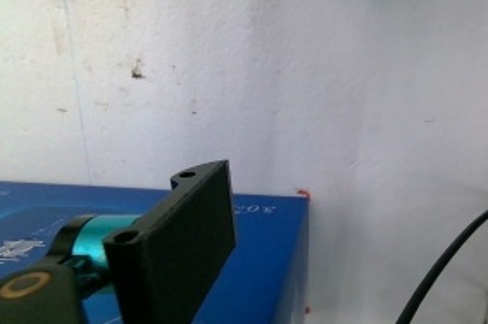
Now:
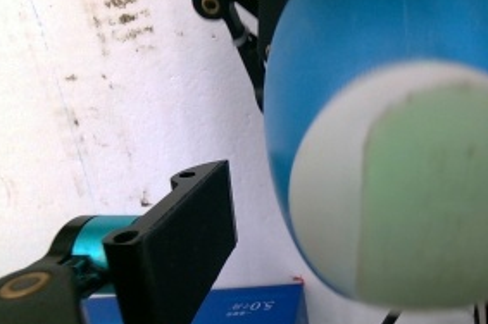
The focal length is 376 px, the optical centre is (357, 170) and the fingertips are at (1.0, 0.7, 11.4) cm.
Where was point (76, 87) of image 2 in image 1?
out of view
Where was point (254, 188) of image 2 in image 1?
[270, 71]
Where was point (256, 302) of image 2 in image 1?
[253, 205]
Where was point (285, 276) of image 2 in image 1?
[289, 187]
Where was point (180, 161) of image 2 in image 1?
[186, 27]
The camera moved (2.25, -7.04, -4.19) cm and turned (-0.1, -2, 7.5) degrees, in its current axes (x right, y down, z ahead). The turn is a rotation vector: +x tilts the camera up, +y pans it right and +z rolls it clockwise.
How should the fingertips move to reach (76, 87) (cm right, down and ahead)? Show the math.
In image 1: out of view, so can't triangulate
Depth by eye ~ 26.7 cm
Right of the camera ~ -20.2 cm
Down from the camera ~ -6.0 cm
From the fingertips = (right, down, depth) - fingertips = (-20.2, -6.0, 26.7) - (1.0, 0.7, 11.4) = (-21.2, -6.7, 15.3) cm
Between the fingers? no
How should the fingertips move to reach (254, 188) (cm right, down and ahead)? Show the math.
In image 1: (270, 71)
Lens distortion: small
Without the rotation = (270, 71) rotated by (0.1, 2, -7.5) degrees = (272, 82)
Parallax in y = 82 - 188 = -106 px
Pixels from centre = 82 - 170 = -88 px
Depth = (focal length * move down - pixels from centre * move ahead) / parallax = (376 * (-7.04) - (-88) * (-4.19)) / (-106) = (-2647.04 - 368.72) / (-106) = -3015.76 / (-106) = 28.5 cm
Right of the camera = (x - centre x) * depth / focal length = (254 - 357) * 28.5 / 376 = -7.8 cm
Down from the camera = (y - centre y) * depth / focal length = (188 - 170) * 28.5 / 376 = 1.4 cm
From the fingertips = (right, down, depth) - fingertips = (-7.8, 1.4, 28.5) - (1.0, 0.7, 11.4) = (-8.8, 0.7, 17.1) cm
Between the fingers? no
